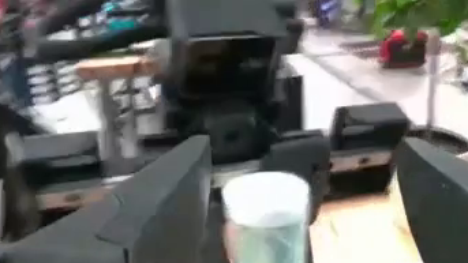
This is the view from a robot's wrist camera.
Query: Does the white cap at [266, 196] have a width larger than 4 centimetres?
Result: no
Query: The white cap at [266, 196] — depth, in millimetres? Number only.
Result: 141
